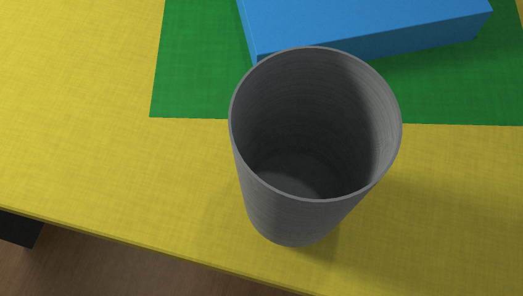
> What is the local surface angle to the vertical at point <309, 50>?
3 degrees
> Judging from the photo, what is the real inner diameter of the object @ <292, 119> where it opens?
3.0 inches
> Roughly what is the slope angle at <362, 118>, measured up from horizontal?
89 degrees
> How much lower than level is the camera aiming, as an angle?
67 degrees
